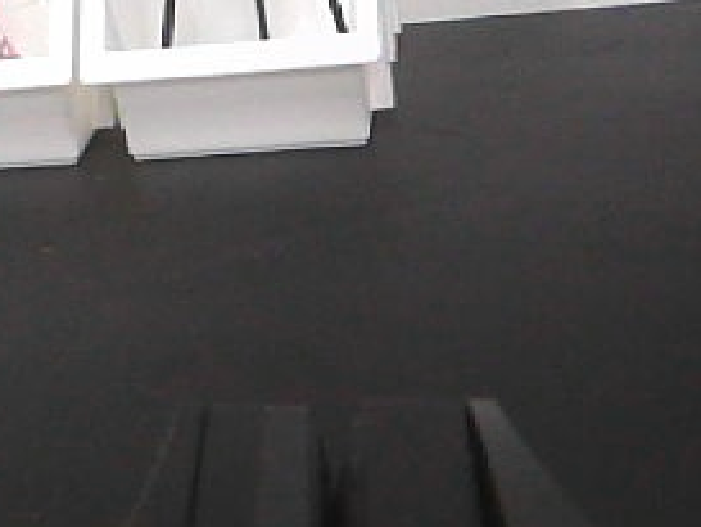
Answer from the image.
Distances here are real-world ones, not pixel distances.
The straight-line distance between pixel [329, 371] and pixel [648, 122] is 27.7 cm.
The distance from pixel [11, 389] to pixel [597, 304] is 23.5 cm.
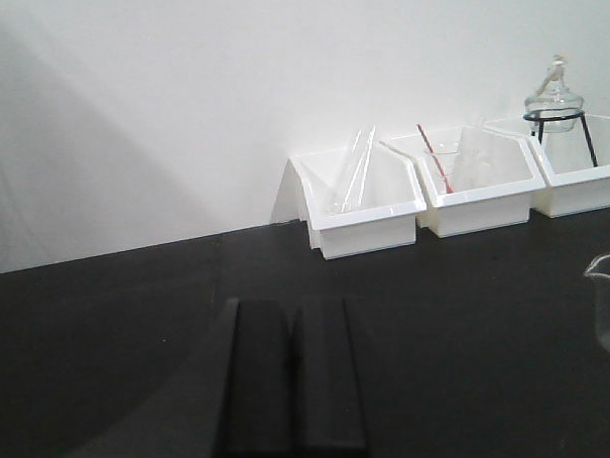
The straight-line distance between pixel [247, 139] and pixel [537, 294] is 50.1 cm.
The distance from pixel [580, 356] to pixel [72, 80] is 76.0 cm.
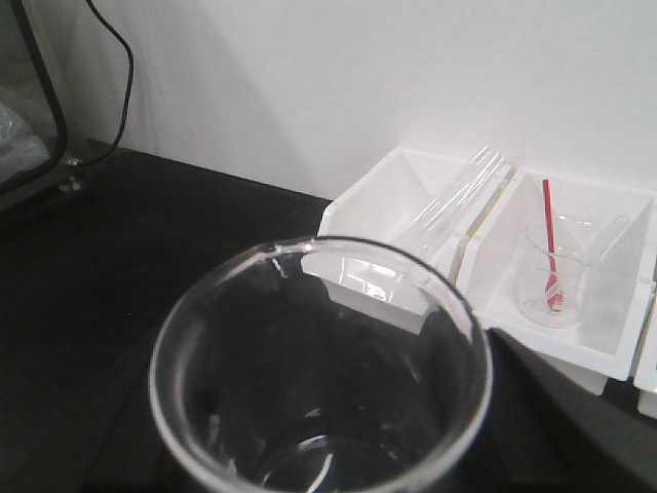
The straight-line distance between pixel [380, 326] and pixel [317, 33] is 63.3 cm.
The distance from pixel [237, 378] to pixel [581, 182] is 57.8 cm.
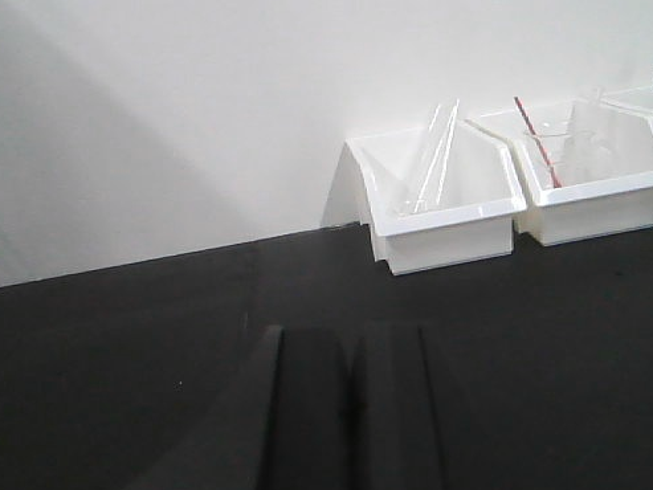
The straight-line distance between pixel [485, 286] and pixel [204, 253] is 38.9 cm.
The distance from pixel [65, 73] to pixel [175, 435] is 50.3 cm.
